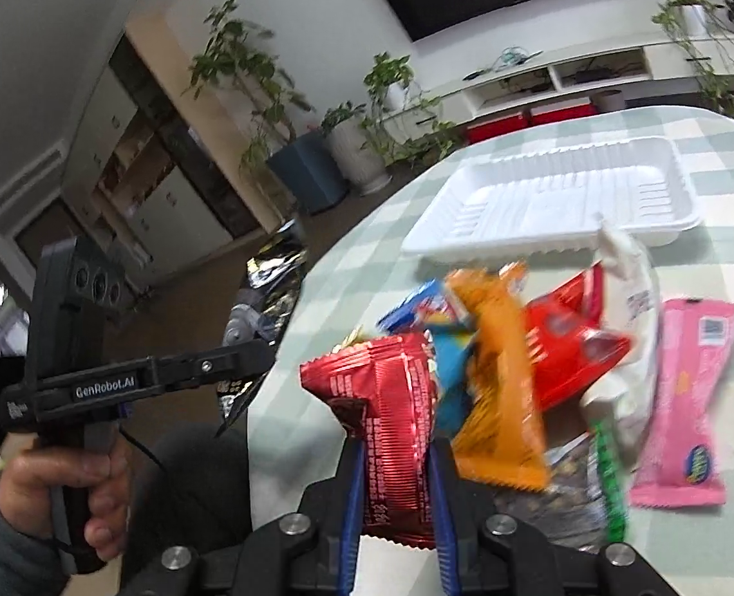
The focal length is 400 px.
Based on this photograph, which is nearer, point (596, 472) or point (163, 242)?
point (596, 472)

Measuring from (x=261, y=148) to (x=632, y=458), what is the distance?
9.528 ft

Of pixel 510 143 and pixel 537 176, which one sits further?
pixel 510 143

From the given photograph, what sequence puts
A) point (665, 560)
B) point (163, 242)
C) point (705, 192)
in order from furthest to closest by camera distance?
point (163, 242) > point (705, 192) > point (665, 560)

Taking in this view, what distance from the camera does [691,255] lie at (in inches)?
8.49

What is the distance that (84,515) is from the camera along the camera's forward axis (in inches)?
6.57

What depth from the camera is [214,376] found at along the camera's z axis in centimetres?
20.3

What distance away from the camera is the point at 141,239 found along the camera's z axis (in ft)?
13.300

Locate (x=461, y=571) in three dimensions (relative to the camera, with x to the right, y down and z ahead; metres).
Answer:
(0.017, 0.050, 0.058)

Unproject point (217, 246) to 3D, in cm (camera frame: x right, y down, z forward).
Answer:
(-143.6, -51.7, 359.3)

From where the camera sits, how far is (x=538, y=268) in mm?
299

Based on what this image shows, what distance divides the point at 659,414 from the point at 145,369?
0.247 metres

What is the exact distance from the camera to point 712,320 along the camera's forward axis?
145mm

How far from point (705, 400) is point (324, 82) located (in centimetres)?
266.0

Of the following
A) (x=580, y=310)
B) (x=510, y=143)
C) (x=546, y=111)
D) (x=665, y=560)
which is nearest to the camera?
(x=665, y=560)

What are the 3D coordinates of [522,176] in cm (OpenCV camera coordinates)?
(18.3, -15.1, 43.4)

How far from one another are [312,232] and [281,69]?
1.152 m

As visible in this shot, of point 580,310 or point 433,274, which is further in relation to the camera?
point 433,274

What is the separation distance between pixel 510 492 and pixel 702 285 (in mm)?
192

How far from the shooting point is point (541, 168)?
0.414m

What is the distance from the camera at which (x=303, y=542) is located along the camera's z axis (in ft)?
0.221

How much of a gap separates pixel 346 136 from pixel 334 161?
0.330 m

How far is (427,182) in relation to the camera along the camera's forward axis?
1.986 feet
